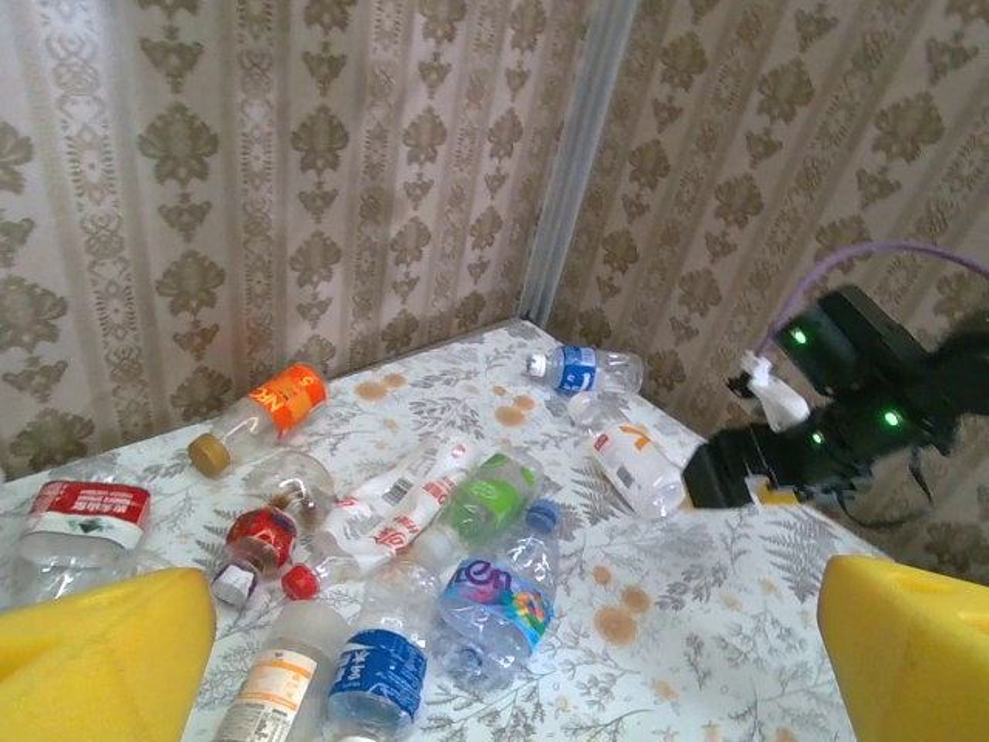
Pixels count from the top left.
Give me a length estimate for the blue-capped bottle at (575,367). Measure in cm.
~16.4cm

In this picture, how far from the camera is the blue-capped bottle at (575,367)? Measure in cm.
~82.2cm

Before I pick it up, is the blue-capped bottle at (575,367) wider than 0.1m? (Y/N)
N

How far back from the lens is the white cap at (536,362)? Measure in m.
~0.829m

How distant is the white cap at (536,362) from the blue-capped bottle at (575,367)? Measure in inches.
~2.1in

